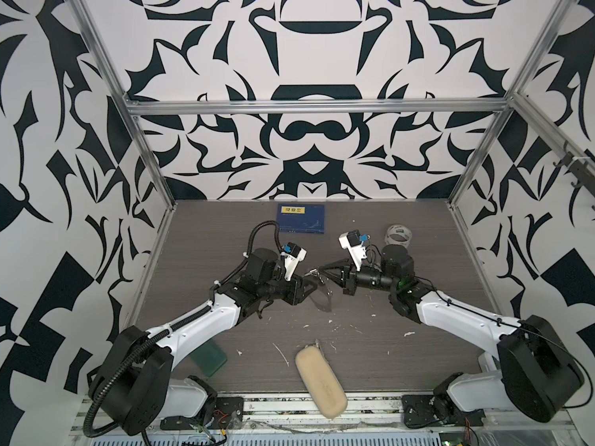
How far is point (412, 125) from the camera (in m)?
1.026
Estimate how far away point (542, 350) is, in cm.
47.8
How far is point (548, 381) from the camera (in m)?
0.431
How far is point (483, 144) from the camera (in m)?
1.047
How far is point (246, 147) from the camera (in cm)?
108.6
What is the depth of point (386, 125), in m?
1.025
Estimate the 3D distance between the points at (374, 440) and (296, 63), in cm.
101.6
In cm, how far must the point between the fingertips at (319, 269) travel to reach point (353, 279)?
10.8
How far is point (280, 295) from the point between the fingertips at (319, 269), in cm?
12.1
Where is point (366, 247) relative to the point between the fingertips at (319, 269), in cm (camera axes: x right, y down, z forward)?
11.0, -5.8, -5.4
